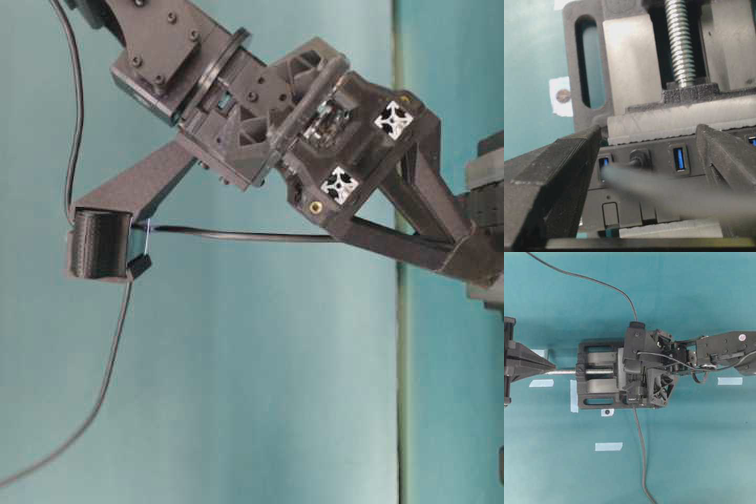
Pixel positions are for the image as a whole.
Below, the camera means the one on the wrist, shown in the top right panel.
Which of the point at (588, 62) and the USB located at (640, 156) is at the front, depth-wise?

USB located at (640, 156)

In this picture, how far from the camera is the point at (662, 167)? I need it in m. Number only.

0.187

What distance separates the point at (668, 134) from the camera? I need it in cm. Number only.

19.0

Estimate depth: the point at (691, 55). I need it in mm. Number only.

206

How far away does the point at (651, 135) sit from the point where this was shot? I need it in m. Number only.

0.191

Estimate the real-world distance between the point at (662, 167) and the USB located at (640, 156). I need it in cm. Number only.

1.3

